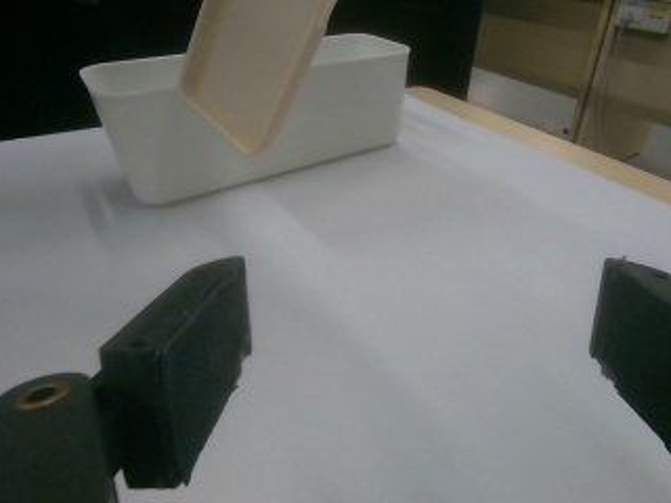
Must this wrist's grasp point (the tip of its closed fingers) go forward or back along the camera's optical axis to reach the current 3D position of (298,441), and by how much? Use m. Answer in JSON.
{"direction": "forward", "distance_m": 0.098}

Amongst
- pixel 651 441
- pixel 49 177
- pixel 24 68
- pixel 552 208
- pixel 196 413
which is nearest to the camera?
pixel 196 413

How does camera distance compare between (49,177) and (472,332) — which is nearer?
(472,332)

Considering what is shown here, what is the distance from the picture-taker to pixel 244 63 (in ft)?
0.928

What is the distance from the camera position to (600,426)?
7.99 inches

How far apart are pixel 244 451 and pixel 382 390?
0.070 m

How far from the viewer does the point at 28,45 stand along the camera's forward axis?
0.833 m

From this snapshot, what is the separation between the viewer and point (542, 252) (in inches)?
12.34

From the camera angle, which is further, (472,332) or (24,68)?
(24,68)

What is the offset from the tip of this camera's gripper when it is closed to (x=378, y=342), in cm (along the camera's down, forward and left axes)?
(4.5, 14.3, -0.5)

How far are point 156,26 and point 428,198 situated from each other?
2.493 ft

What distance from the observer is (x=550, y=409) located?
21.2cm

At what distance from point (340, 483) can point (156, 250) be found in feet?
0.707

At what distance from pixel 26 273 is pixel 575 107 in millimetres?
1768

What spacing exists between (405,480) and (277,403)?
71mm

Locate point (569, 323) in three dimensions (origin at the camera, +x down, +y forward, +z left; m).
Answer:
(0.043, 0.257, -0.138)

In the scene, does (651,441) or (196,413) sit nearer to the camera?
(196,413)

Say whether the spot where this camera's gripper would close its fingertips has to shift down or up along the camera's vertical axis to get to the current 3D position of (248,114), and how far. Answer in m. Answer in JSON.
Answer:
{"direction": "up", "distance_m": 0.089}

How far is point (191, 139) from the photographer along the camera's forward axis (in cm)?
36.3

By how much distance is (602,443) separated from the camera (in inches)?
7.72

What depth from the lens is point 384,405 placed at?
0.724ft

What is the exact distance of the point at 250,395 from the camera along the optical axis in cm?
23.1

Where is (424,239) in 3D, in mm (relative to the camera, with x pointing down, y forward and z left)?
(-8, 332, -66)

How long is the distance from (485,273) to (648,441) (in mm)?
133

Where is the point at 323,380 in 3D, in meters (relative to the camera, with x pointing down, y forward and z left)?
(0.066, 0.235, 0.005)

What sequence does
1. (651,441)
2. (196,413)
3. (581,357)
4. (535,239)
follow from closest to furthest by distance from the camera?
(196,413), (651,441), (581,357), (535,239)

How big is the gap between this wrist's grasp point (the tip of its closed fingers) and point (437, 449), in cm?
12.5
